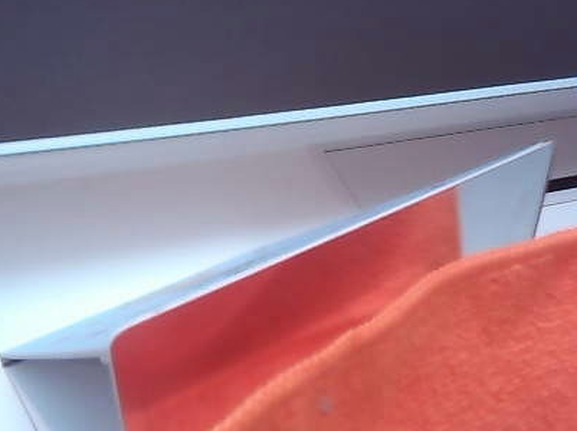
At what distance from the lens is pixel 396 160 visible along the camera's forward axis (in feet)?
1.98

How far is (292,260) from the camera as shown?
0.20m

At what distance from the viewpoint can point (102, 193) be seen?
50.7 cm

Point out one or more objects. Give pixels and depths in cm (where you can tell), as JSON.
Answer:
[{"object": "thin frameless mirror", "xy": [294, 311]}, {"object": "grey-brown partition", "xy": [196, 16], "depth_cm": 48.1}]

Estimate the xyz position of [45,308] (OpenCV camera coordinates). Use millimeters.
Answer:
(-162, 62, 422)

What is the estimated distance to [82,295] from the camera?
1.431 feet

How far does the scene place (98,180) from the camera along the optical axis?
516mm

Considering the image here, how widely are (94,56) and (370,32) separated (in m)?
0.23

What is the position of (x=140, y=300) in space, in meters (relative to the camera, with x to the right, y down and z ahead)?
(-0.101, 0.058, 0.437)

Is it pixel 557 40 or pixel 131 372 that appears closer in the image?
pixel 131 372

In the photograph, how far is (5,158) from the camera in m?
0.51

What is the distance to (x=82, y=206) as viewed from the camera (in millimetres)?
494

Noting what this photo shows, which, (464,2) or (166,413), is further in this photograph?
(464,2)

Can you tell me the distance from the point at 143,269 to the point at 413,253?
10.84 inches

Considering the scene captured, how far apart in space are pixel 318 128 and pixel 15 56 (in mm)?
277

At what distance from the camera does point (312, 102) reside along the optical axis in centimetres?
59.5

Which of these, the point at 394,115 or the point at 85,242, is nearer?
the point at 85,242

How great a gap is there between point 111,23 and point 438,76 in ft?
1.04
